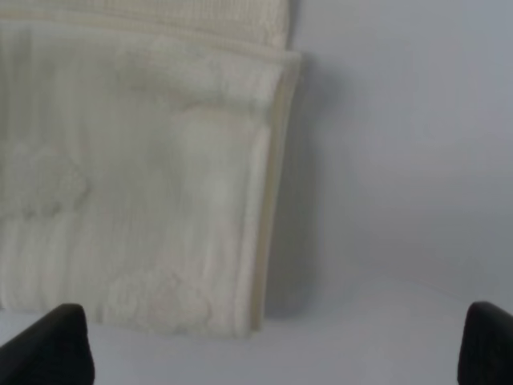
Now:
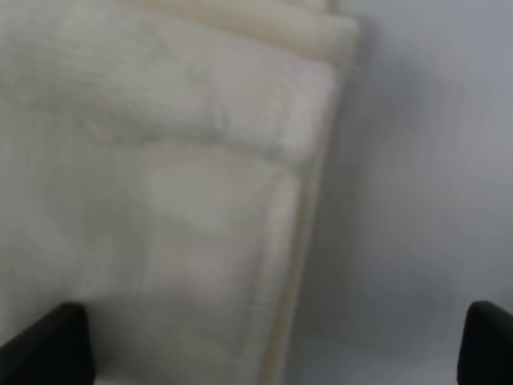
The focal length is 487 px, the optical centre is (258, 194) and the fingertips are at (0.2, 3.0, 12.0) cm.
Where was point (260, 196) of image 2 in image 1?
[247, 138]
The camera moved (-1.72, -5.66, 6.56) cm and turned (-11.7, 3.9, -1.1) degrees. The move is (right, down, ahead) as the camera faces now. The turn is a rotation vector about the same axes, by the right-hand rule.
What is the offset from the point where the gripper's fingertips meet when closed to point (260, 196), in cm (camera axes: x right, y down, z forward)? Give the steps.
Match in image 1: (247, 138)
Lens distortion: small
With the camera's turn undone = (247, 138) rotated by (11.7, -3.9, 1.1) degrees = (214, 32)
Shift in y = 32 - 196 = -164 px
Pixels from centre = 32 - 194 = -162 px
Depth = (focal length * move down - pixels from centre * move ahead) / shift = (487 * (-5.66) - (-162) * 6.56) / (-164) = (-2756.42 - (-1062.72)) / (-164) = -1693.7 / (-164) = 10.3 cm
Right of the camera = (x - centre x) * depth / focal length = (260 - 258) * 10.3 / 487 = 0.0 cm
Down from the camera = (y - centre y) * depth / focal length = (196 - 194) * 10.3 / 487 = 0.0 cm
Offset = (right, down, depth) - fingertips = (0.0, 0.0, 10.3) - (0.2, 3.0, 12.0) = (-0.2, -3.0, -1.7) cm
Is that point where the fingertips would close? no
